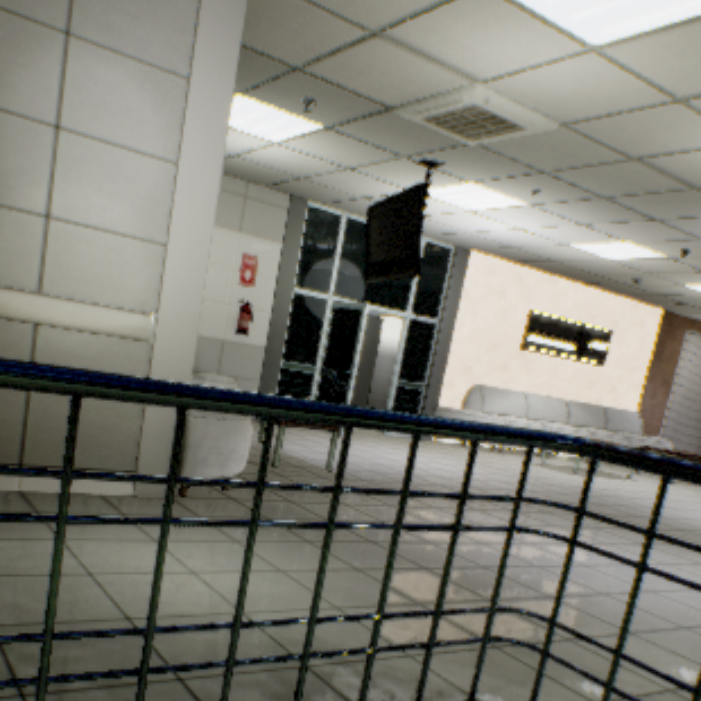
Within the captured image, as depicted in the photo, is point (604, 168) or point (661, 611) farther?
point (604, 168)

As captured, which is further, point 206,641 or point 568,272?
point 568,272

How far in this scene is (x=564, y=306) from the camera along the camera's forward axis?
14665 mm

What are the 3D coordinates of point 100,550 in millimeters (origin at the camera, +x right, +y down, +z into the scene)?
(-1226, 984, 3311)

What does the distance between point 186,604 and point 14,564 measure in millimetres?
793

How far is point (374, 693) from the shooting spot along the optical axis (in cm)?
235

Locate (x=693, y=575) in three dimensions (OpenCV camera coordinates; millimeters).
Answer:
(2501, 1704, 5411)

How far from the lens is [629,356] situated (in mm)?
16074

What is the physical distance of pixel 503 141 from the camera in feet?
23.8

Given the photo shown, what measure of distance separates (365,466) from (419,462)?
156 centimetres

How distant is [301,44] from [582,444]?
4313mm

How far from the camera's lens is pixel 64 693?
6.30ft

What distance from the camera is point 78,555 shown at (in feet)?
10.4

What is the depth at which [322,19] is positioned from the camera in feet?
17.5

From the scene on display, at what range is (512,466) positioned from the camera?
35.9 ft

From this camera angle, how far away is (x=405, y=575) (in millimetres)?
3921

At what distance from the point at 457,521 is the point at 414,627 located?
1.09 m

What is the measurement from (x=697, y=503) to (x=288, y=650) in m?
9.53

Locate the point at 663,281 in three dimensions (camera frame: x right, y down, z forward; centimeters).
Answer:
(513, -96, 1313)

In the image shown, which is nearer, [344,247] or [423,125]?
[423,125]

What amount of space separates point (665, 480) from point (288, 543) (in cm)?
242

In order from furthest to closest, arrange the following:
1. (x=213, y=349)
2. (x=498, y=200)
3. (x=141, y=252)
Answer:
1. (x=213, y=349)
2. (x=498, y=200)
3. (x=141, y=252)

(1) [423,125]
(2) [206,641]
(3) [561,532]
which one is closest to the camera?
(2) [206,641]
